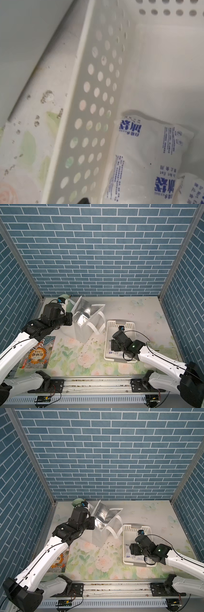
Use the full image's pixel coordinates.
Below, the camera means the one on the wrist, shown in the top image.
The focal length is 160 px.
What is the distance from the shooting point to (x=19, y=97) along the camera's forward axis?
0.941 ft

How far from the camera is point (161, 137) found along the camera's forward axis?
15.8 cm

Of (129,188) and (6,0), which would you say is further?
(6,0)

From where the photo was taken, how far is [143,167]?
0.499 ft

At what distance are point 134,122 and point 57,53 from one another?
0.542 feet

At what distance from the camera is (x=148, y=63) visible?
20.3 centimetres

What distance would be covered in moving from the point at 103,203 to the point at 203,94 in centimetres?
15.5

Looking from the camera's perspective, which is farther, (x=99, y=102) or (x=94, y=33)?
(x=99, y=102)

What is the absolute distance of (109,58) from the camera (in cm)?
18.0

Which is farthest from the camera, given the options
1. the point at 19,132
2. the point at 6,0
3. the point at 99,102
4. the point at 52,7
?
the point at 19,132

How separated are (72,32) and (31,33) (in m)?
0.05

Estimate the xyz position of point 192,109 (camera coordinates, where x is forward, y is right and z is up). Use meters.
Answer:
(0.166, 0.104, -0.008)

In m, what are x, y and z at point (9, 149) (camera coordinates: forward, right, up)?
(0.277, -0.127, -0.065)

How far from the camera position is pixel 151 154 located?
15.4cm

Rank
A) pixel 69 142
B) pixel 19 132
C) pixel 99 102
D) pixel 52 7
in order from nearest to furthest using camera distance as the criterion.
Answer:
pixel 69 142 → pixel 99 102 → pixel 52 7 → pixel 19 132

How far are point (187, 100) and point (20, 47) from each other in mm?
217

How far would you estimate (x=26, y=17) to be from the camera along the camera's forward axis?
0.23 metres

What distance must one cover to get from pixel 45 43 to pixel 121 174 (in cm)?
20.3

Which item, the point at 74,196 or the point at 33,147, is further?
the point at 33,147

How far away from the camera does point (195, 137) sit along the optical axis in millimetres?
159

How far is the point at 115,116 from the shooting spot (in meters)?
0.21

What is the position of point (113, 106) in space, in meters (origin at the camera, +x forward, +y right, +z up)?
(0.200, 0.016, -0.005)

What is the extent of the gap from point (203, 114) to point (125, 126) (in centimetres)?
9.0
